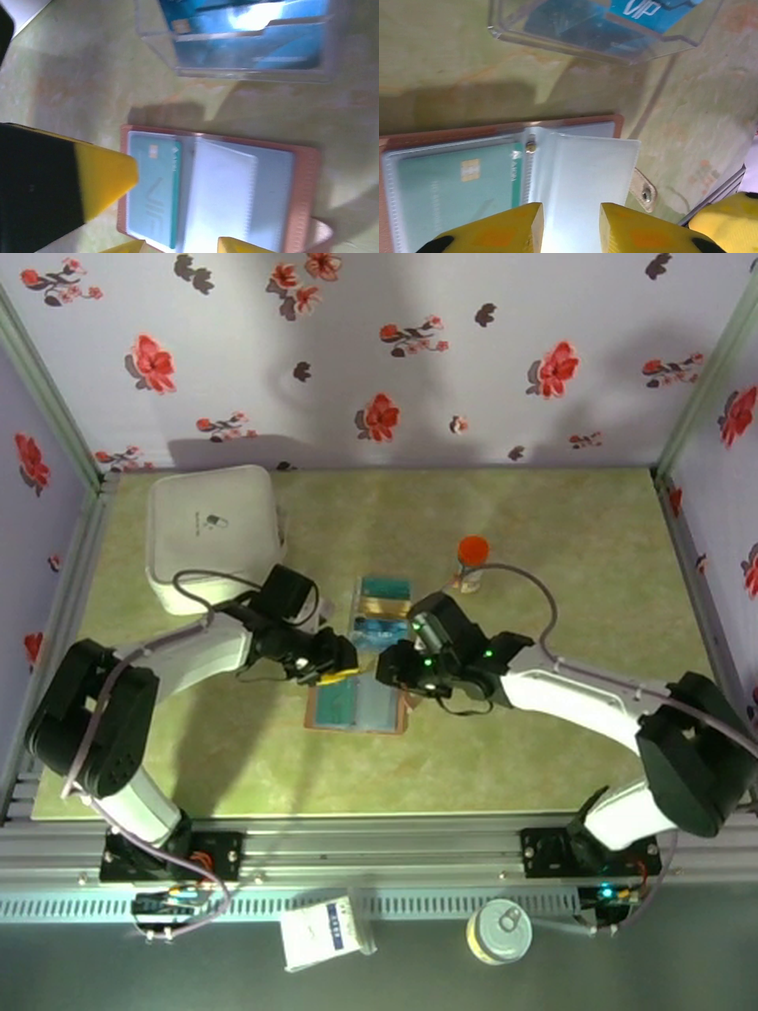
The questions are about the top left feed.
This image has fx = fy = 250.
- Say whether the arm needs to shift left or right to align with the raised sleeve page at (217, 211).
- Right
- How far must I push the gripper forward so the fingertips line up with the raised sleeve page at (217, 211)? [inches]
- 2.0 in
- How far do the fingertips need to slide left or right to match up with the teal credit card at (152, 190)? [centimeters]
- Left 2.3 cm
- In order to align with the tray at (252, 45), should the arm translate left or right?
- Right
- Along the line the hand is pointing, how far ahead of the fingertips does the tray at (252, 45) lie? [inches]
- 3.1 in
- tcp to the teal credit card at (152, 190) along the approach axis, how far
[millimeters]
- 103 mm
